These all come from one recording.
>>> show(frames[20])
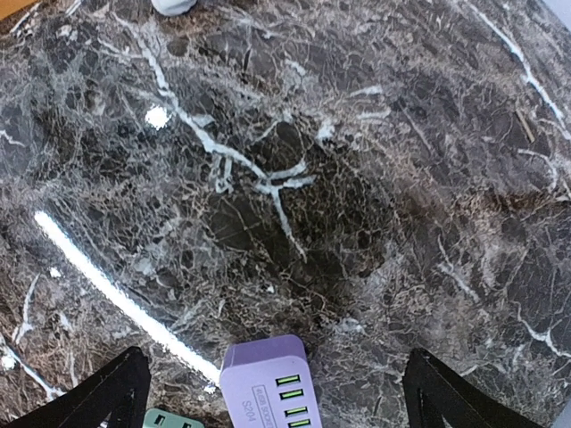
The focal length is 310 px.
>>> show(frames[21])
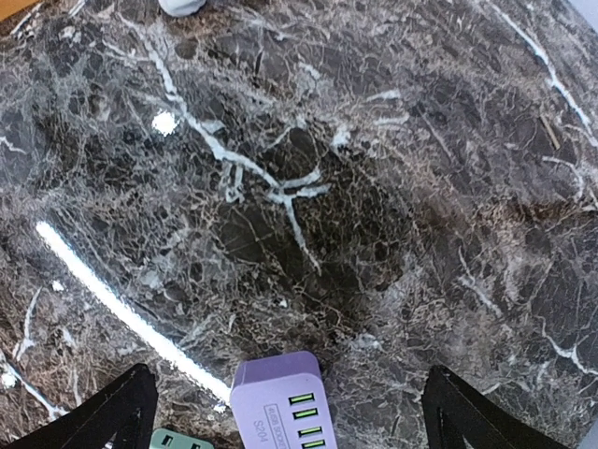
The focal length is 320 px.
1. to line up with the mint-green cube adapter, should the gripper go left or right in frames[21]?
left
